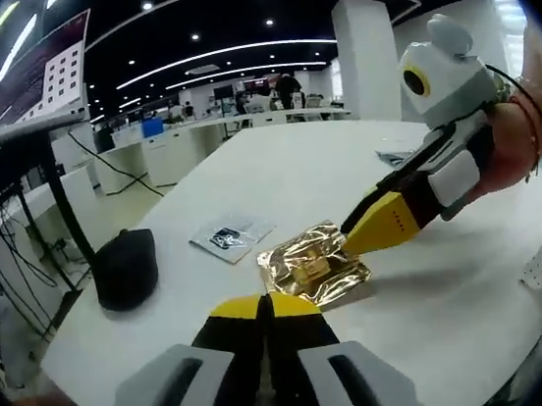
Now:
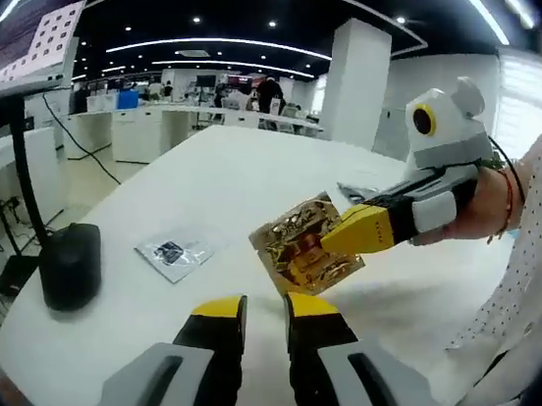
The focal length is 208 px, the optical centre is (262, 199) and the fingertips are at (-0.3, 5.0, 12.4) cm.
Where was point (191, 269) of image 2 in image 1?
[249, 248]
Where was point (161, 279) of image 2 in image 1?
[220, 263]
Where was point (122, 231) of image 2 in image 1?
[174, 230]
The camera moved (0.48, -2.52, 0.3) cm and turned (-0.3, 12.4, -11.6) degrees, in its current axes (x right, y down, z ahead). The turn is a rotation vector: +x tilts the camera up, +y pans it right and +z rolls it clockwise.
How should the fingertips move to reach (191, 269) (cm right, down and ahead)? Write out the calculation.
In image 1: (249, 248)
Lens distortion: too large to triangulate
Depth by eye: about 16.1 cm
Right of the camera: about -5.9 cm
Down from the camera: about 5.8 cm
From the fingertips = (right, down, depth) - fingertips = (-5.9, 5.8, 16.1) - (-0.3, 5.0, 12.4) = (-5.6, 0.8, 3.7) cm
Between the fingers? no
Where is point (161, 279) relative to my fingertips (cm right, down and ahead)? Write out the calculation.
In image 1: (220, 263)
Lens distortion: too large to triangulate
Depth by eye: about 14.3 cm
Right of the camera: about -8.1 cm
Down from the camera: about 6.4 cm
From the fingertips = (right, down, depth) - fingertips = (-8.1, 6.4, 14.3) - (-0.3, 5.0, 12.4) = (-7.8, 1.4, 1.9) cm
Between the fingers? no
